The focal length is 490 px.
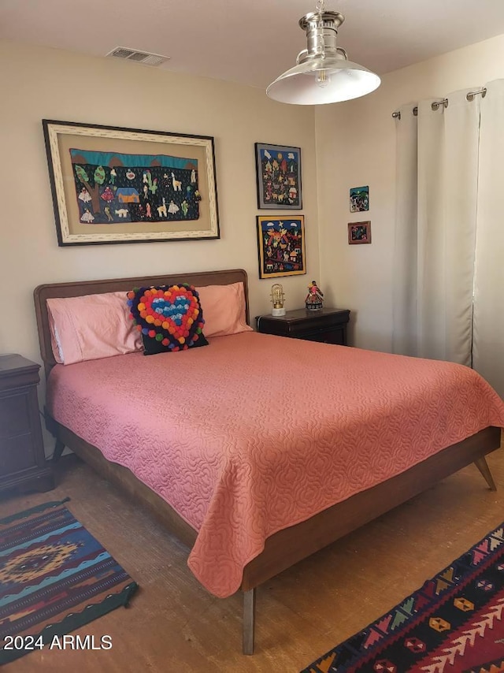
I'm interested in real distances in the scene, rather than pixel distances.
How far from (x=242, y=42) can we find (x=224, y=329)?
1.84 m

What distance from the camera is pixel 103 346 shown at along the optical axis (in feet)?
9.81

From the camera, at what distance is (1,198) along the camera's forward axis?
9.34 feet

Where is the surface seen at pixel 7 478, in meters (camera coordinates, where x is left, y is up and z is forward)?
(1.32, -0.77, 2.65)

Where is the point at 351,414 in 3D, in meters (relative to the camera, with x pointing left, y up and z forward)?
(-0.38, -0.30, 1.89)

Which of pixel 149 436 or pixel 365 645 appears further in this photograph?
pixel 149 436

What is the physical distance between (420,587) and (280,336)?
77.8 inches

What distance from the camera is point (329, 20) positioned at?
1.93 metres

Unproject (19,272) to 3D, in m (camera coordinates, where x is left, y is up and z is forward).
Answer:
(1.40, 0.38, 2.94)

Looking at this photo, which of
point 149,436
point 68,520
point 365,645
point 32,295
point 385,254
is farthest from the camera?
point 385,254

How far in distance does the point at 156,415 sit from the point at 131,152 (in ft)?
6.82

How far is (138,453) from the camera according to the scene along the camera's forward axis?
78.0 inches

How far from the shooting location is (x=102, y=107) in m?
3.16

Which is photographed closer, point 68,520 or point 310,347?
point 68,520

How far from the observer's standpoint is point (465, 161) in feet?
10.9

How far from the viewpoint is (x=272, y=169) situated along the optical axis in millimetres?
4035

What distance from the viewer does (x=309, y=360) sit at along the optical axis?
2.69m

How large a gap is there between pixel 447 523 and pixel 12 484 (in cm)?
224

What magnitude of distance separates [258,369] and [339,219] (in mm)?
2226

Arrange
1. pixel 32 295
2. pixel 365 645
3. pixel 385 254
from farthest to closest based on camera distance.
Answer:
pixel 385 254 > pixel 32 295 > pixel 365 645

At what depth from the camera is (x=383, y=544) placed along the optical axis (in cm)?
216

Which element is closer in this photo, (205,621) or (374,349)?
(205,621)

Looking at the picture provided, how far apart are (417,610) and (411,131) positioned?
314 centimetres
